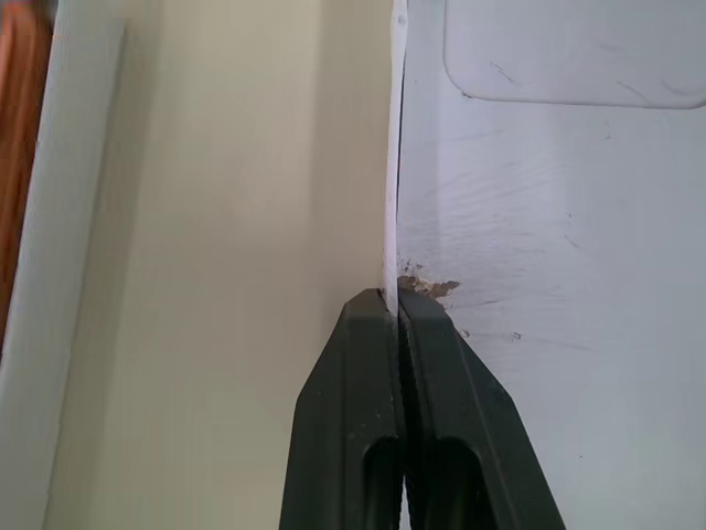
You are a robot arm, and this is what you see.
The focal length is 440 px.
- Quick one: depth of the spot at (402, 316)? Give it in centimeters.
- That's 7.9 centimeters.
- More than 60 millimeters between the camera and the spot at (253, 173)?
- Yes.
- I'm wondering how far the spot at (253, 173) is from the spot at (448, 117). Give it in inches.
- Roughly 2.1 inches in a straight line.
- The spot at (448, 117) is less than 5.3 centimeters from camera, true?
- No.
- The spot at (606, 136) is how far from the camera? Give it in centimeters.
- Close to 11.1 centimeters.
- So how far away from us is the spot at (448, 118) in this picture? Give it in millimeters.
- 112 millimeters or so.
